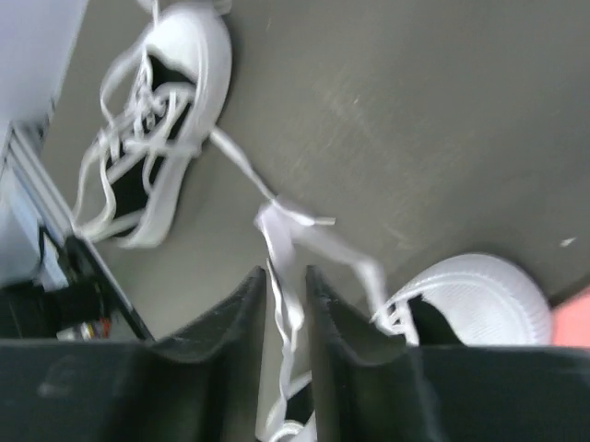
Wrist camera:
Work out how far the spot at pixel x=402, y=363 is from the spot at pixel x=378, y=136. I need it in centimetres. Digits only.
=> 25.3
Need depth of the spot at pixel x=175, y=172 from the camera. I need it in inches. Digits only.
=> 14.0
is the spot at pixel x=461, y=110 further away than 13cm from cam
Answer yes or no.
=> Yes.
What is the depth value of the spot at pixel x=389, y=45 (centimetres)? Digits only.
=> 25.3
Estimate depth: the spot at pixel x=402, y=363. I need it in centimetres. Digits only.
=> 3.2
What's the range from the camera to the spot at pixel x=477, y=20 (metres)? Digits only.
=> 0.224
